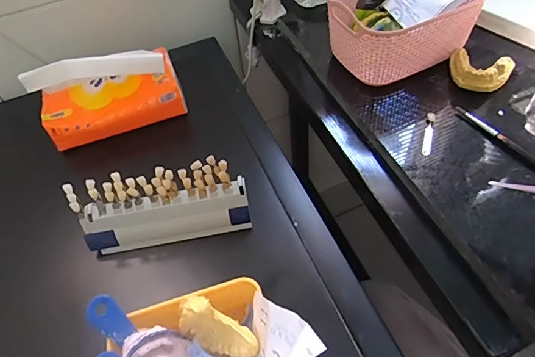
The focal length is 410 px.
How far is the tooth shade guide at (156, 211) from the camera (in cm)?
44.0
